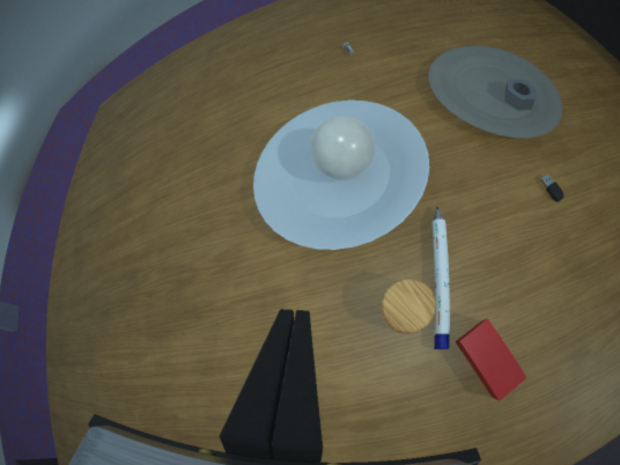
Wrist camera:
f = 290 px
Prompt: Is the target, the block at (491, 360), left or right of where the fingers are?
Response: Confirmed: right.

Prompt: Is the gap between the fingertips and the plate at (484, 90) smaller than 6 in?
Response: No.

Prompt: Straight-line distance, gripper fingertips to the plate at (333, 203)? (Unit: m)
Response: Distance is 0.179 m.

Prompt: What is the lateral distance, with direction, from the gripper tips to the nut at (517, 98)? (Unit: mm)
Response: 252 mm right, approximately.

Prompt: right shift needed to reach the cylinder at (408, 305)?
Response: Yes.

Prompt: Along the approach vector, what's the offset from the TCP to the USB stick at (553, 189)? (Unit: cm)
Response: 11.9 cm or so.

